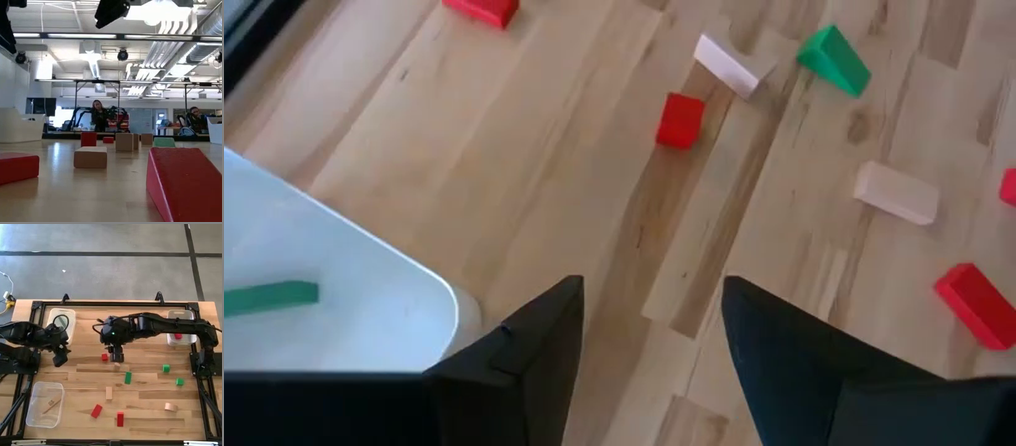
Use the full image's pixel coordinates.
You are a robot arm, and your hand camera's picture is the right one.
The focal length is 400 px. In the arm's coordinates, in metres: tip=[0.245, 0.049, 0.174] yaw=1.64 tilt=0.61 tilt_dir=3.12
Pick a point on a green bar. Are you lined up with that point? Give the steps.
Green bar: pixel (270, 297)
Going straight down, the gripper lands at: (621, 319)
Gap right in the picture ~ -0.233 m
Gap up in the picture ~ 0.014 m
Picture right, in the arm's axes = (cos(yaw), sin(yaw)) = (cos(1.64), sin(1.64)) = (-0.069, 0.998)
Picture up, in the arm's axes = (-sin(yaw), cos(yaw)) = (-0.998, -0.069)
Move = gap right * picture right + gap up * picture up = -0.233 * (-0.069, 0.998) + 0.014 * (-0.998, -0.069) = (0.002, -0.234) m
Goal = tip + move = (0.245, 0.049) + (0.002, -0.234) = (0.247, -0.185) m
Length of the move = sqrt(0.002**2 + (-0.234)**2) = 0.234 m
Lined up (within 0.02 m)? 0.234 >= 0.02, so no
